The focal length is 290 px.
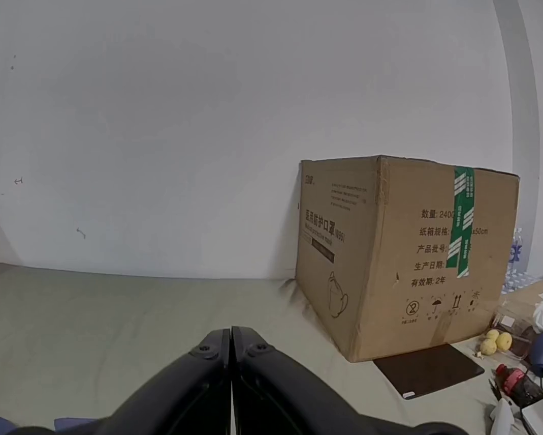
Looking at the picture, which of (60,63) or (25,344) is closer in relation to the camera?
(25,344)

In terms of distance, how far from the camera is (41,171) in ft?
3.118

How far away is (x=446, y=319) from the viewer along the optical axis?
0.677m

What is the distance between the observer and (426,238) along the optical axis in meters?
0.618

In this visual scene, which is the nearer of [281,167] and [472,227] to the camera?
[472,227]

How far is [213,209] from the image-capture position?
1.124 metres

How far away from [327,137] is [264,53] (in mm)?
430

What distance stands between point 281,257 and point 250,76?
75.5 cm

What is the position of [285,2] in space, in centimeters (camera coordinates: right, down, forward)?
(8.6, -92.3, 102.8)

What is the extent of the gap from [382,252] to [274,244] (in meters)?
0.634

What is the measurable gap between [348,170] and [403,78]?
0.811 metres

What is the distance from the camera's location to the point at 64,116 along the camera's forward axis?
93.6 cm

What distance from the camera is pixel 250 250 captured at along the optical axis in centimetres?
117.9

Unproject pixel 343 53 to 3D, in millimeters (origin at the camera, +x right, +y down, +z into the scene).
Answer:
(333, -707, 1111)

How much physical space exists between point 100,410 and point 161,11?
1347mm

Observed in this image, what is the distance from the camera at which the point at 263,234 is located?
3.869ft

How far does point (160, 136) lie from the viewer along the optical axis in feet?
3.398

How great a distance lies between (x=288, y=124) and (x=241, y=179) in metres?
0.294

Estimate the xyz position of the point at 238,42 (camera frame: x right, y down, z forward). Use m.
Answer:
(-0.118, -0.708, 1.027)

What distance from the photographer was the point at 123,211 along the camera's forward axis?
1054 millimetres

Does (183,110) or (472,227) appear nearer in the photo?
(472,227)
